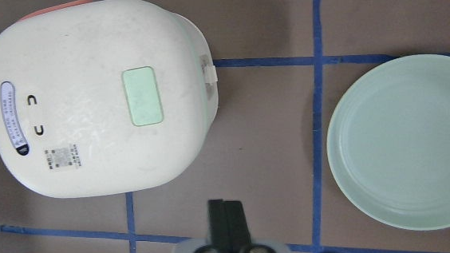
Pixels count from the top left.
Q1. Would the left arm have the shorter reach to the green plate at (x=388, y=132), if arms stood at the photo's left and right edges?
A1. No

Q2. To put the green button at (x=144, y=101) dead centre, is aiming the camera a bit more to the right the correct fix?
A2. No

